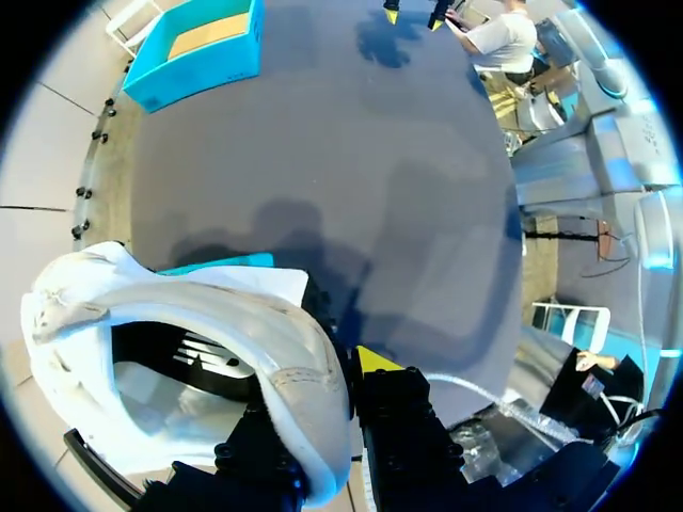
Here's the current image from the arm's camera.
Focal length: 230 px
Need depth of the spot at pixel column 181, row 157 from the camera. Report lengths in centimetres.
35.0

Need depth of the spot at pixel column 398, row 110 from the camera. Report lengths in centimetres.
40.5

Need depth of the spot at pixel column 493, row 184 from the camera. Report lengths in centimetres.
45.4

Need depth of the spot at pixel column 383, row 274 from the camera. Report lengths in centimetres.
43.0

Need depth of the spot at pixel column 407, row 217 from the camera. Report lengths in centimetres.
42.7

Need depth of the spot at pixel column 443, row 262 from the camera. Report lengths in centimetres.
44.8

